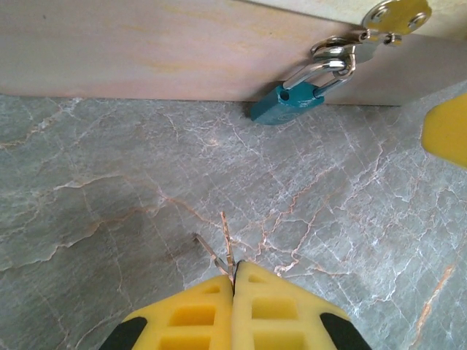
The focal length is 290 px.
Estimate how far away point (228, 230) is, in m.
0.132
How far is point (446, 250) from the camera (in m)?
0.191
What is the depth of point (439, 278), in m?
0.184
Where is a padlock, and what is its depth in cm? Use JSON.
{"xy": [295, 96], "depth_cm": 12.1}
